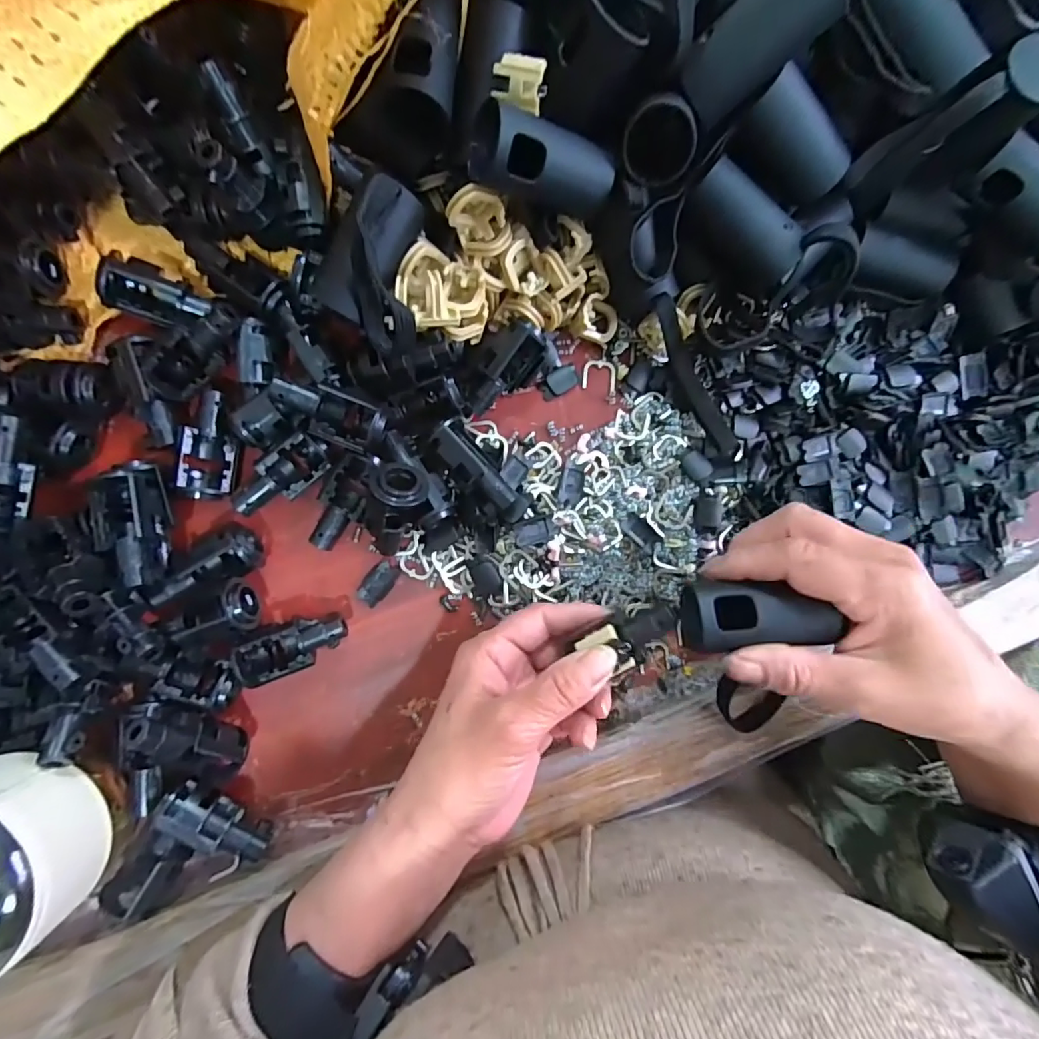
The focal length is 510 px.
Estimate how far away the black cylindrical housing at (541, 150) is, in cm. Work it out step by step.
Edges: (472, 131), (610, 192)
True size ≈ 6.7 cm
Size in the image = √((610 − 472)² + (192 − 131)²) = 151 px
Depth = focal length × true size ÷ size in the image = 510 × 6.7 ÷ 151 = 22.6 cm
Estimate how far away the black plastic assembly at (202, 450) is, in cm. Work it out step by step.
Edges: (212, 389), (203, 498)
True size ≈ 5.5 cm
Size in the image = √((212 − 203)² + (498 − 389)²) = 109 px
Depth = focal length × true size ÷ size in the image = 510 × 5.5 ÷ 109 = 25.7 cm
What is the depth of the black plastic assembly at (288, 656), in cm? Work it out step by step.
Edges: (231, 668), (346, 622)
True size ≈ 6.3 cm
Size in the image = √((346 − 231)² + (668 − 622)²) = 124 px
Depth = focal length × true size ÷ size in the image = 510 × 6.3 ÷ 124 = 25.9 cm
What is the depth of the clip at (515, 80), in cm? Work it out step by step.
Edges: (521, 53), (521, 110)
True size ≈ 2.4 cm
Size in the image = 110 − 53 = 57 px
Depth = focal length × true size ÷ size in the image = 510 × 2.4 ÷ 57 = 21.5 cm
